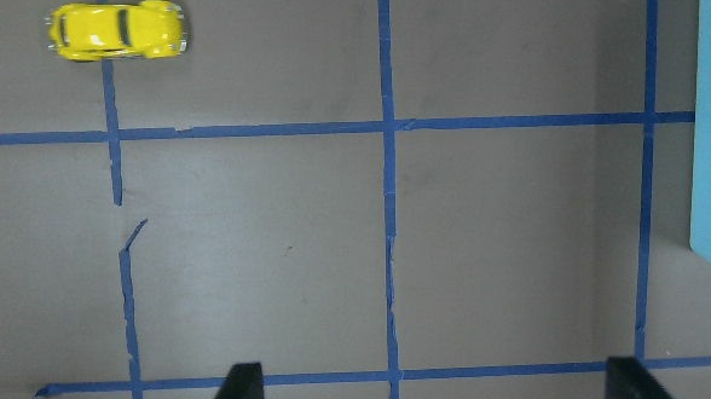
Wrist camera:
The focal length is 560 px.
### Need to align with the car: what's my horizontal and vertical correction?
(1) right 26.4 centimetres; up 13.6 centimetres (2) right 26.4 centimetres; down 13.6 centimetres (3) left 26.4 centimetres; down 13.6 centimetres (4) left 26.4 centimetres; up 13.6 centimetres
(4) left 26.4 centimetres; up 13.6 centimetres

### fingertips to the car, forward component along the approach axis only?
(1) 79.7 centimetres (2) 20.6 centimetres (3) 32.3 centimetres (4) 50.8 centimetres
(3) 32.3 centimetres

